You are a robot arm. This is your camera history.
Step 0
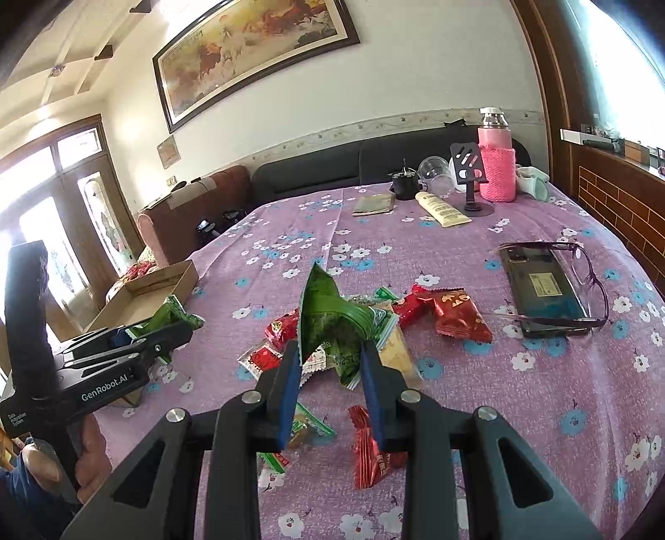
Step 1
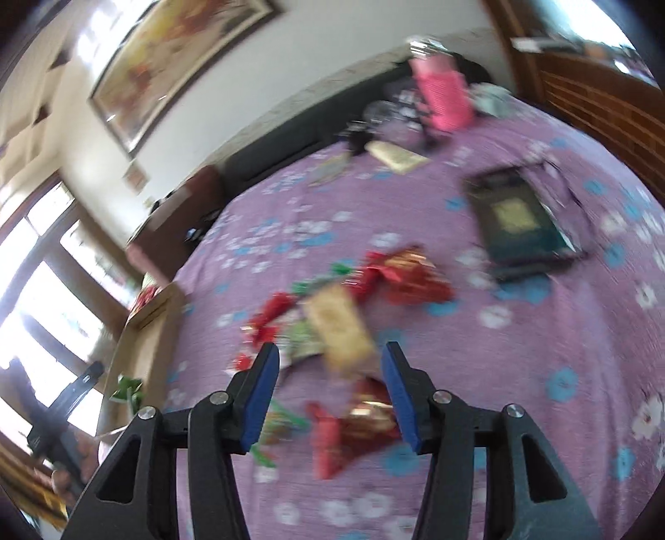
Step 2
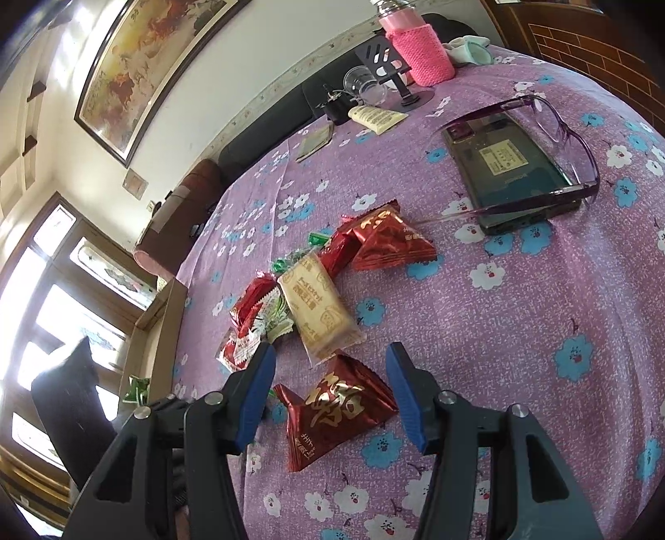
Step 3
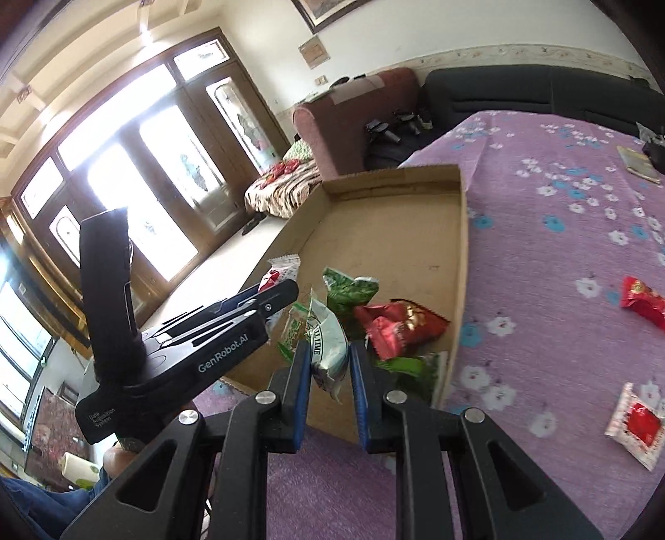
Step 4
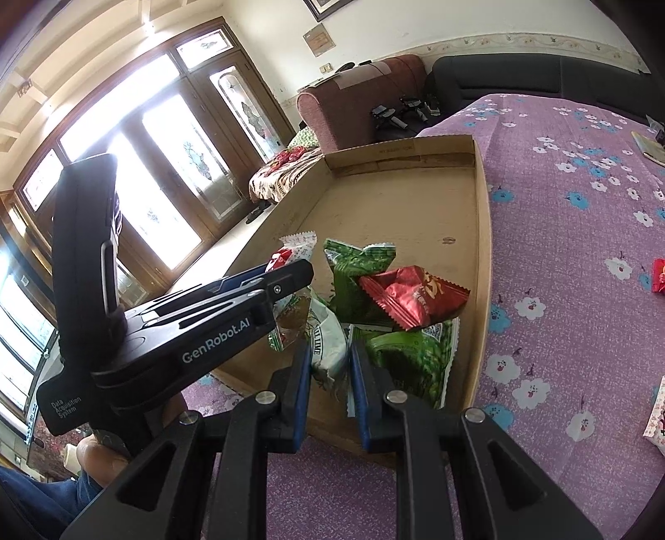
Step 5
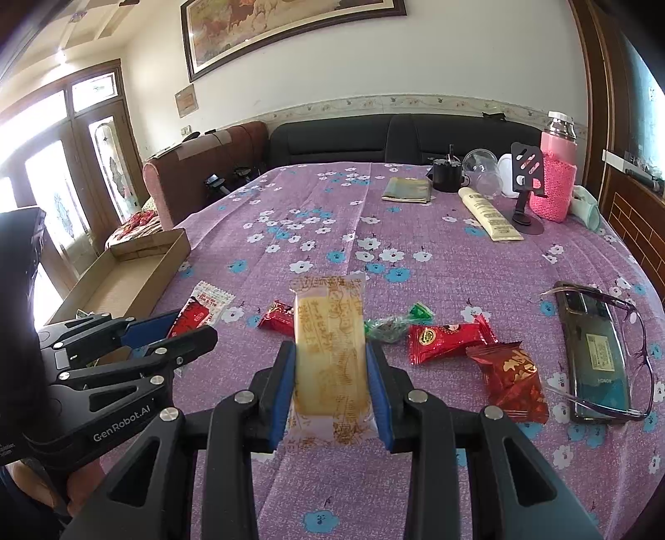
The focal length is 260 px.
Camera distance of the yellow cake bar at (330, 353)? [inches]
about 4.5 inches
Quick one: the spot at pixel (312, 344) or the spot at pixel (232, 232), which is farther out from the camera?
the spot at pixel (232, 232)
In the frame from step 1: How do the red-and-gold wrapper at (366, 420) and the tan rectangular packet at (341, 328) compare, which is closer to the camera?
the red-and-gold wrapper
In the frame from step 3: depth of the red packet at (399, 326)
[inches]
about 6.0 inches
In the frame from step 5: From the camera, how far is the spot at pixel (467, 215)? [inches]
about 13.3 inches
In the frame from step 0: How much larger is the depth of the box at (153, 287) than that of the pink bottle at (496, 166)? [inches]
about 3.2 inches
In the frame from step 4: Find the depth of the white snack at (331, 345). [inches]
about 4.5 inches
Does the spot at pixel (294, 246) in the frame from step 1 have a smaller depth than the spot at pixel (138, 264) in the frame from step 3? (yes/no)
yes
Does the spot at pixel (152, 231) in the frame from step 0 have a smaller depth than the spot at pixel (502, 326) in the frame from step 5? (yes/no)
no
